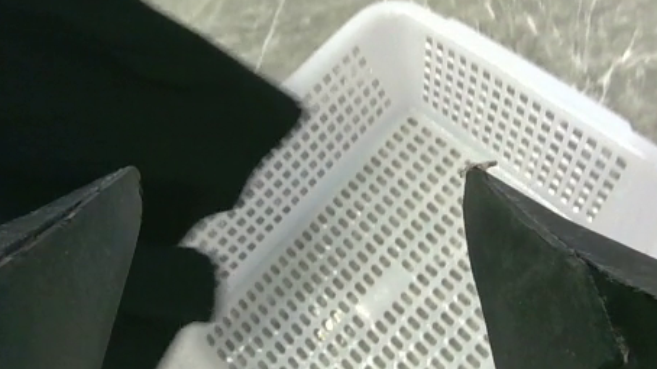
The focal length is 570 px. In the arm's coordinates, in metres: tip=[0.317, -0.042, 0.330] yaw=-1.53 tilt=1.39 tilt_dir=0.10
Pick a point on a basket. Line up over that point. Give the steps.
Basket: at (345, 346)
Spot straight below the gripper: (441, 338)
Error right in the picture: about -0.073 m
Error up in the picture: about -0.003 m
Picture right, in the arm's axes = (cos(yaw), sin(yaw)) = (cos(-1.53), sin(-1.53)) = (0.041, -0.999)
Picture up, in the arm's axes = (-sin(yaw), cos(yaw)) = (0.999, 0.041)
Move = error right * picture right + error up * picture up = -0.073 * (0.041, -0.999) + (-0.003) * (0.999, 0.041) = (-0.006, 0.073) m
Target = tip + move = (0.317, -0.042) + (-0.006, 0.073) = (0.311, 0.031) m
Distance to move = sqrt((-0.006)^2 + 0.073^2) = 0.073 m
Already lined up (within 0.02 m)? 0.073 >= 0.02, so no
